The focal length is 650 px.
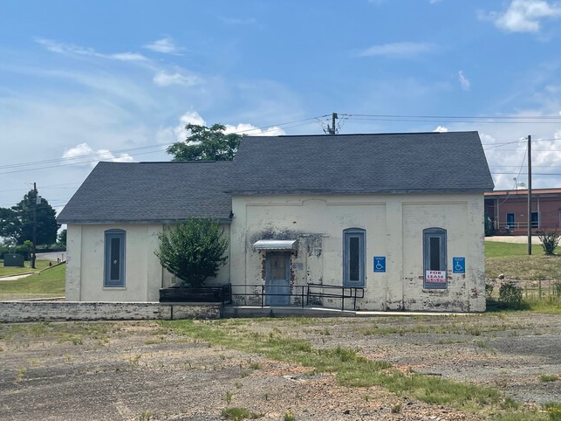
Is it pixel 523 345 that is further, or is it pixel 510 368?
pixel 523 345

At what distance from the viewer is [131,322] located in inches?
897

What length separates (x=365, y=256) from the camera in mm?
25229

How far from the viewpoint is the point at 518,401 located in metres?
8.61

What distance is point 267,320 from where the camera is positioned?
872 inches

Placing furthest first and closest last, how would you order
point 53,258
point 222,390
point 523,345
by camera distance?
point 53,258 > point 523,345 > point 222,390

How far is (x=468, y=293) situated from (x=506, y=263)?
49.3 ft

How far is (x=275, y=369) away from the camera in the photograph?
11.9 meters

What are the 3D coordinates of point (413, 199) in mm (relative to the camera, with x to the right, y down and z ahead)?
(5094, -418, 25074)

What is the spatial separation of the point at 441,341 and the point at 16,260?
198 ft

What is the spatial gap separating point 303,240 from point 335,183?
258 centimetres

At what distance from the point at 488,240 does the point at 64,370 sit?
4585cm

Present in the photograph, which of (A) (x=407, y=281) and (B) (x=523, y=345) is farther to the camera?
(A) (x=407, y=281)

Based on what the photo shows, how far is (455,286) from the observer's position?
963 inches

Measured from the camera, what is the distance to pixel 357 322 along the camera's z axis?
21.0 meters

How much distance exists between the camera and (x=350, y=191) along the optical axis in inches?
995

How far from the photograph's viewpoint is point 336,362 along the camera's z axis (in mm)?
12248

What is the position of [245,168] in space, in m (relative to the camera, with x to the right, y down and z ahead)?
(-1.49, -1.81, 27.88)

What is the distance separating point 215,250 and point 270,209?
9.28 feet

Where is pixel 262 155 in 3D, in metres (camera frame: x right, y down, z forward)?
(-0.81, -2.45, 28.94)

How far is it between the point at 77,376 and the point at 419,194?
16.4 m

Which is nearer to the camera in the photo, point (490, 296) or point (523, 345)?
point (523, 345)

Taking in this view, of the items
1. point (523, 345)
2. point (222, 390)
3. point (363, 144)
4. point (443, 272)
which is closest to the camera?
point (222, 390)
